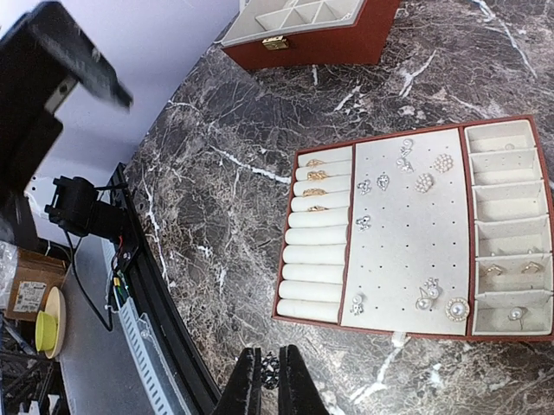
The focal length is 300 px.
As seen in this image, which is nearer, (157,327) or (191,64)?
(157,327)

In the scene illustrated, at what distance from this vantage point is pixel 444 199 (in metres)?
0.180

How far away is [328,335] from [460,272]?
0.379 ft

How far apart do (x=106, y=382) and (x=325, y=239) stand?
460mm

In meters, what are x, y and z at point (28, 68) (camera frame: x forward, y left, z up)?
(0.110, 0.129, 0.075)

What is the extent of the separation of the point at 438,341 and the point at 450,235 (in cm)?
7.5

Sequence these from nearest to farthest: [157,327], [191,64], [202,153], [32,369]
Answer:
[157,327]
[202,153]
[191,64]
[32,369]

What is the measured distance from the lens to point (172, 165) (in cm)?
46.9

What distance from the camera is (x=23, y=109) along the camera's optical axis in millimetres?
122

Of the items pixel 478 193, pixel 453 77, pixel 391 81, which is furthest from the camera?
pixel 391 81

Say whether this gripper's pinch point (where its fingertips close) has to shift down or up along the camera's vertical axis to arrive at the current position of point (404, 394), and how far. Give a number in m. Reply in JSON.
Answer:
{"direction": "down", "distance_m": 0.082}

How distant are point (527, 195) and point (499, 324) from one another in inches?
3.41

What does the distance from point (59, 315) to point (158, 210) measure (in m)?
0.438

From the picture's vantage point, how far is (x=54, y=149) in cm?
55.0

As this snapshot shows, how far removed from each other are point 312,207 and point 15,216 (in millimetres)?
213

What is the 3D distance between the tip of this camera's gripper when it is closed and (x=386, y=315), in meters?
0.117

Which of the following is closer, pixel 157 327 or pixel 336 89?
pixel 336 89

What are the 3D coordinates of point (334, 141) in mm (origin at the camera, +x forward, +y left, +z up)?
(284, -65, 66)

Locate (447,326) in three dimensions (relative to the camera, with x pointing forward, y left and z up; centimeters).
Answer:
(15.1, -11.0, -7.3)

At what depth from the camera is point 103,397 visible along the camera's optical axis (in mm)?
391

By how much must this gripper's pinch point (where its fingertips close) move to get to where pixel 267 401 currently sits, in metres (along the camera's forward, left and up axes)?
(0.135, 0.001, -0.123)

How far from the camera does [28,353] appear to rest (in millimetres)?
2233

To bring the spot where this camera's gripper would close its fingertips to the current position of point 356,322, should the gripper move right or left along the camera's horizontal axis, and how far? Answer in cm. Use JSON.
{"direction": "right", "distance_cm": 6.0}

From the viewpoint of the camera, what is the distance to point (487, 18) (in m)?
0.208

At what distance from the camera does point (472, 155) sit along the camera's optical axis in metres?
0.174

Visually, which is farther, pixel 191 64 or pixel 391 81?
pixel 191 64

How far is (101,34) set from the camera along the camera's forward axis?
476 millimetres
